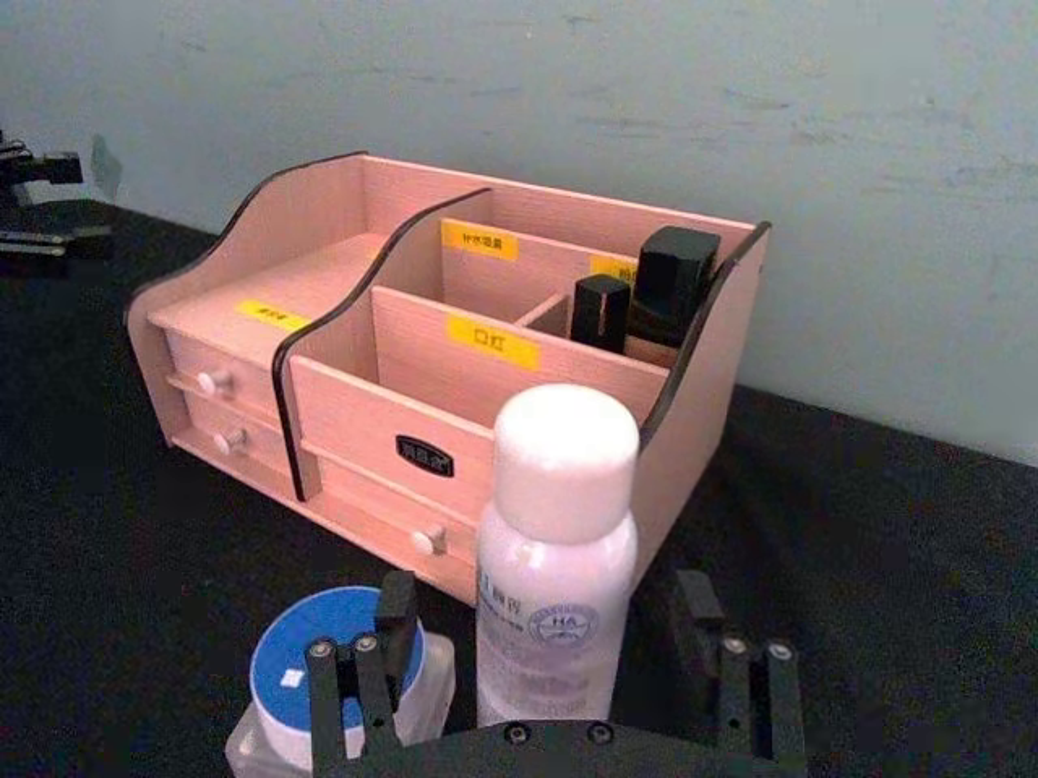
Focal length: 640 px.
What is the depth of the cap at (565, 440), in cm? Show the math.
Physical span ≈ 3.9 cm
Endpoints: (564, 542), (567, 384)
Apparent span = √((567 - 564)² + (542 - 384)²) = 158 px
Depth = focal length × physical span / apparent span = 640 × 3.9 / 158 = 15.8 cm
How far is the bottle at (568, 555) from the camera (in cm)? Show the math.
Physical span ≈ 4.1 cm
Endpoints: (477, 554), (634, 556)
Apparent span = √((634 - 477)² + (556 - 554)²) = 157 px
Depth = focal length × physical span / apparent span = 640 × 4.1 / 157 = 16.7 cm
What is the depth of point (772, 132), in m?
0.385
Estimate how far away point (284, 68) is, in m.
0.552
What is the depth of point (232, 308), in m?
0.346
